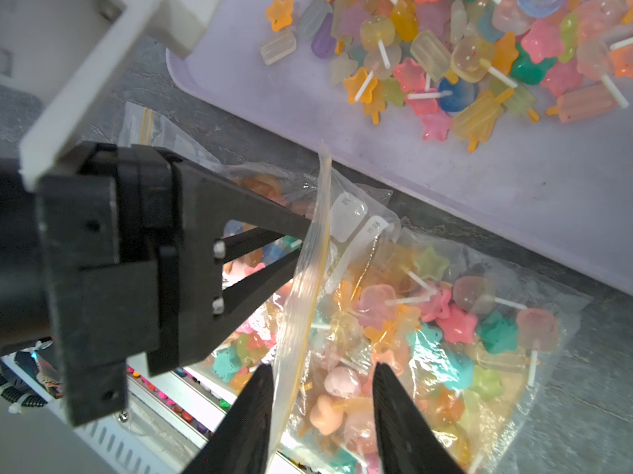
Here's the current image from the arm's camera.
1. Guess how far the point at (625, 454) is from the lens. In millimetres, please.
154
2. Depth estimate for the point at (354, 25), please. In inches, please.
7.2
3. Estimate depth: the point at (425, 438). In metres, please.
0.064
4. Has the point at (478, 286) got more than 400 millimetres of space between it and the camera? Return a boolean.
False
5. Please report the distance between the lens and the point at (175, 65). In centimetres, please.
21.3
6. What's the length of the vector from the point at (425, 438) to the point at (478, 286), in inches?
5.0
